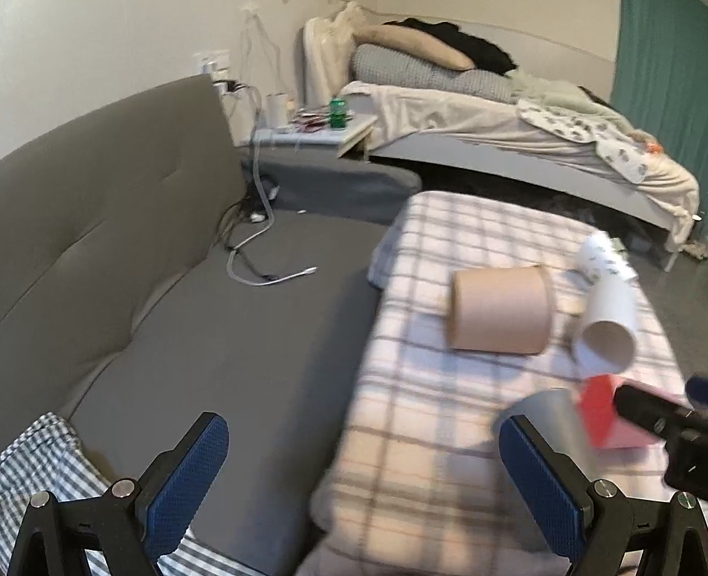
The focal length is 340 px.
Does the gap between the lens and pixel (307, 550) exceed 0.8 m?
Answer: no
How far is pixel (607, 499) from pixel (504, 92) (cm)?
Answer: 184.4 cm
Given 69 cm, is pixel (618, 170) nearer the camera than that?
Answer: no
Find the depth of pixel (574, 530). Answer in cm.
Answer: 5.0 cm
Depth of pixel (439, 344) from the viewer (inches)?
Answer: 12.7 in
